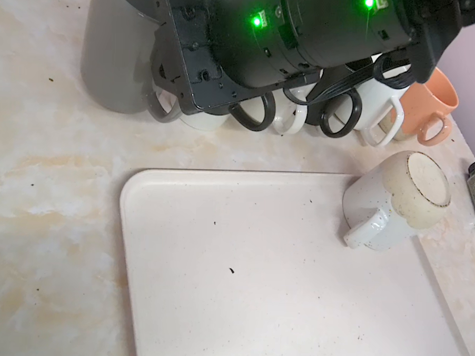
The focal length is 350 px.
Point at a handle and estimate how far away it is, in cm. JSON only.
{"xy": [360, 235], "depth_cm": 39.5}
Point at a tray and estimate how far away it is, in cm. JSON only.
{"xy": [294, 334], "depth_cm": 33.7}
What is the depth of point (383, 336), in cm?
38.7
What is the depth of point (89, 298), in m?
0.271
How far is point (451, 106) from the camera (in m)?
0.545
